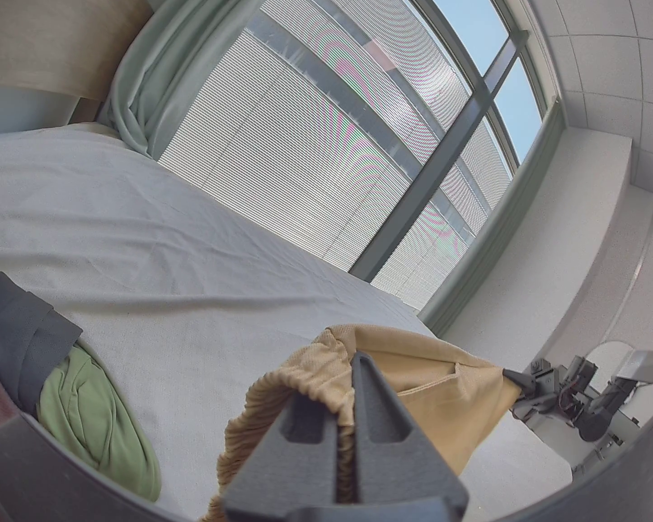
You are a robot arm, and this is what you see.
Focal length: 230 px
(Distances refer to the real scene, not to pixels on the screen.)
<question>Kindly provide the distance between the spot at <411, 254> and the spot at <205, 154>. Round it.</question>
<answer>137 centimetres.</answer>
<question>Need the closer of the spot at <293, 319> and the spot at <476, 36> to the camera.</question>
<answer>The spot at <293, 319>.</answer>
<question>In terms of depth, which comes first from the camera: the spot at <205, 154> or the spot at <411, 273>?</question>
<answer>The spot at <205, 154>.</answer>
